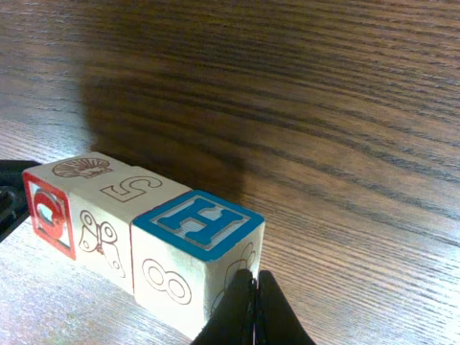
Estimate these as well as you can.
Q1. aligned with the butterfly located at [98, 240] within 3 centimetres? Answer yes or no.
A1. no

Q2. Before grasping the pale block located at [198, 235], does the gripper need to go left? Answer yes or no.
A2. yes

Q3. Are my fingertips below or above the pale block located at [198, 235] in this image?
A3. Below.

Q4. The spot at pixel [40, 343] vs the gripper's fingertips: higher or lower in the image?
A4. Lower.

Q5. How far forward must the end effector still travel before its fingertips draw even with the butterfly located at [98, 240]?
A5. Roughly 10 millimetres.

